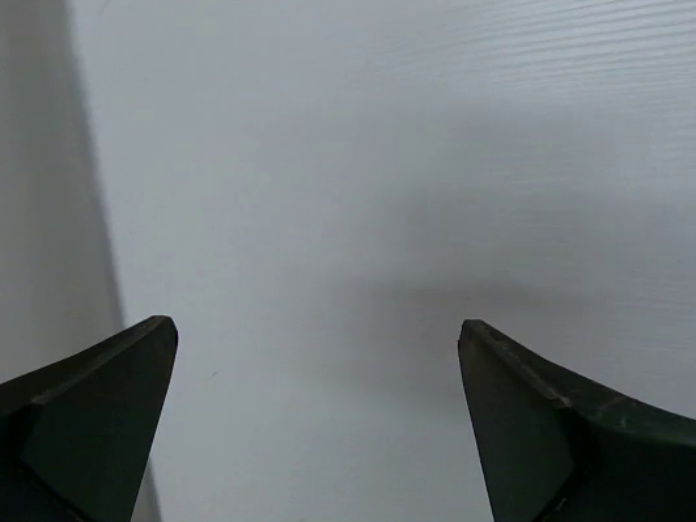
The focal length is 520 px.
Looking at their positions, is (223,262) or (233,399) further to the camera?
(233,399)

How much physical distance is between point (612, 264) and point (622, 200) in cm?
3.3

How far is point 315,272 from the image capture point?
33.5 cm

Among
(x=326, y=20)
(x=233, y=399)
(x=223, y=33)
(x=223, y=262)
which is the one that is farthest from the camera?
(x=233, y=399)

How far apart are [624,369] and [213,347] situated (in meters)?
0.275

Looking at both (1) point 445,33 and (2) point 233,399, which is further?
(2) point 233,399

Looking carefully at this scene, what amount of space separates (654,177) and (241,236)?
0.799 feet

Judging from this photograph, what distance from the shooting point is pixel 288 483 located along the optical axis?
0.395 m

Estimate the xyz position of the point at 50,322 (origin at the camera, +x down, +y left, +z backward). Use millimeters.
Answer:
(50, 243, -409)

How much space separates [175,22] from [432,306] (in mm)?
242

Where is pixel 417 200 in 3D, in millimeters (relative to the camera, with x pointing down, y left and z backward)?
(-34, -40, -297)

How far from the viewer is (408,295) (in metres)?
0.314

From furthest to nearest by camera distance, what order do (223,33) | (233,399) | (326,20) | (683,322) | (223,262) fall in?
(233,399), (223,262), (223,33), (326,20), (683,322)

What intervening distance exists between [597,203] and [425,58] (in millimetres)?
116

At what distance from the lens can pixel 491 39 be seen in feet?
0.853

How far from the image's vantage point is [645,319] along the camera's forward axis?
0.874ft

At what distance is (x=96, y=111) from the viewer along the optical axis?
37.1cm

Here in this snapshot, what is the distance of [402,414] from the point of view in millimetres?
338

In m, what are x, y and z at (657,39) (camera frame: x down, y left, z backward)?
(-0.099, -0.139, -0.235)

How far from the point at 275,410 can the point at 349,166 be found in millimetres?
191

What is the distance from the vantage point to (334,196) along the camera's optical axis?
1.038 feet

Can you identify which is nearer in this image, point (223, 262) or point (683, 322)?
point (683, 322)

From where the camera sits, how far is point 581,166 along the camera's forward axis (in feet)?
0.850
